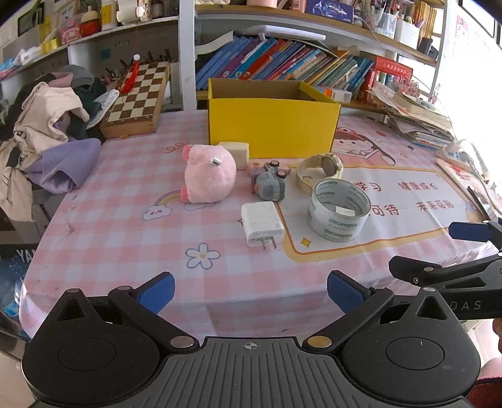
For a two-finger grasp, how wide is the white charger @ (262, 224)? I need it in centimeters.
Roughly 4 centimeters.
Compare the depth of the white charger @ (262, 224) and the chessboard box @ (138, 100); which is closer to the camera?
The white charger is nearer the lens.
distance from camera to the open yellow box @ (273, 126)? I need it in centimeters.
38 centimeters.
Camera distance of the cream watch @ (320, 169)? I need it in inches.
It's roughly 16 inches from the lens.
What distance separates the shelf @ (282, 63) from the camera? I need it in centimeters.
Somewhere near 64 centimeters.
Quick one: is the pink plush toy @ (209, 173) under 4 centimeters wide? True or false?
false
